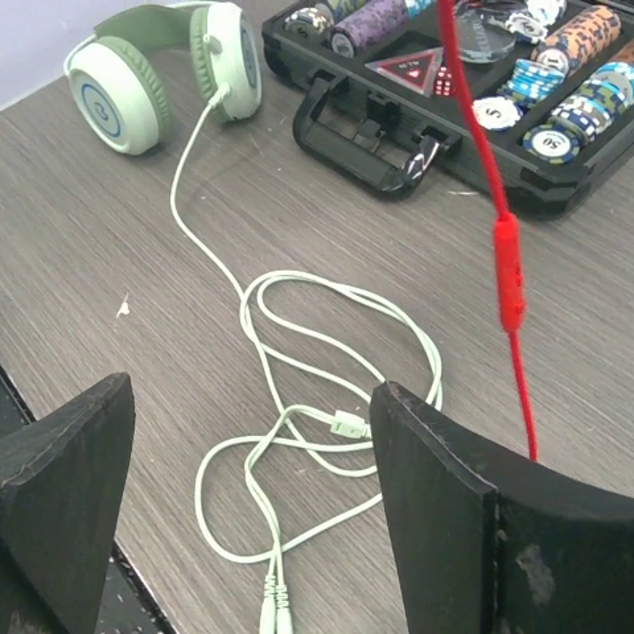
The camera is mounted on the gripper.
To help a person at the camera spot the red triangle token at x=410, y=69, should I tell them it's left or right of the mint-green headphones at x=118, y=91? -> Right
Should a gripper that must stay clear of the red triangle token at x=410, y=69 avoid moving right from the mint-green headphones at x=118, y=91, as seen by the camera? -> Yes
